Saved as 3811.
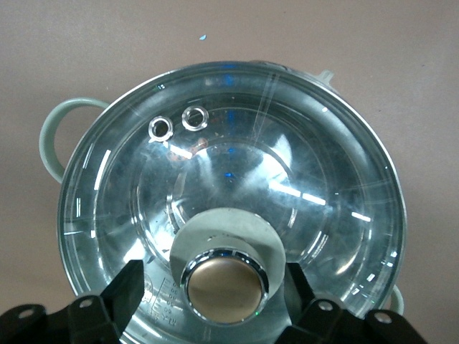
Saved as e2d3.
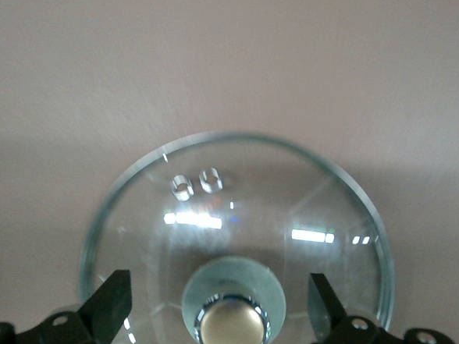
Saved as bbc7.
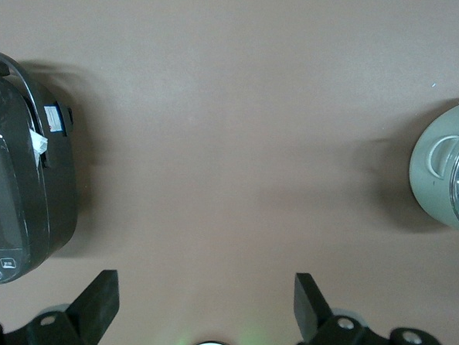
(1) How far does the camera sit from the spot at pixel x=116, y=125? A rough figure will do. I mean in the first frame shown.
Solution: 0.18 meters
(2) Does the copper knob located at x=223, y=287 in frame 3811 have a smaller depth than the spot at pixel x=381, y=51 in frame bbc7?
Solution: yes
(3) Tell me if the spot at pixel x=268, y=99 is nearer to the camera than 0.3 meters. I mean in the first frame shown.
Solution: yes
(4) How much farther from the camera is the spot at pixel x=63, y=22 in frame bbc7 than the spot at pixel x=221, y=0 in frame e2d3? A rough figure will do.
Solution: 0.35 meters
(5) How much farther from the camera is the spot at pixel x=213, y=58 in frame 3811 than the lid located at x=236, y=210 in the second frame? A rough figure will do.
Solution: 0.06 meters
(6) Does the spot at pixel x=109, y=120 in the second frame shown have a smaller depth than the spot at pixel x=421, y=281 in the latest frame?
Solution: yes
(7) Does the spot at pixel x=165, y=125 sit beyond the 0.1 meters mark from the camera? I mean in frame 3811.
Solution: yes
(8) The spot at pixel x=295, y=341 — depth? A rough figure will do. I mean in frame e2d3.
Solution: 0.24 meters
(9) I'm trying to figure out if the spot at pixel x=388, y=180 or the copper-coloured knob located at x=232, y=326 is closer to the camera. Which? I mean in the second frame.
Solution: the copper-coloured knob located at x=232, y=326
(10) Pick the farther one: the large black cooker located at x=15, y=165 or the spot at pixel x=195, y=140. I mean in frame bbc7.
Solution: the spot at pixel x=195, y=140
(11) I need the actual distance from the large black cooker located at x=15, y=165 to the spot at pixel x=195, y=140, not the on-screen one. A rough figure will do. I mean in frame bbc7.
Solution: 0.31 meters
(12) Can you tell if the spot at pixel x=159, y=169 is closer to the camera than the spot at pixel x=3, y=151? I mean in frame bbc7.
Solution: no
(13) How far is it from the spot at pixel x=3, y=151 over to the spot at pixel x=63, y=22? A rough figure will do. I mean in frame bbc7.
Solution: 0.29 meters
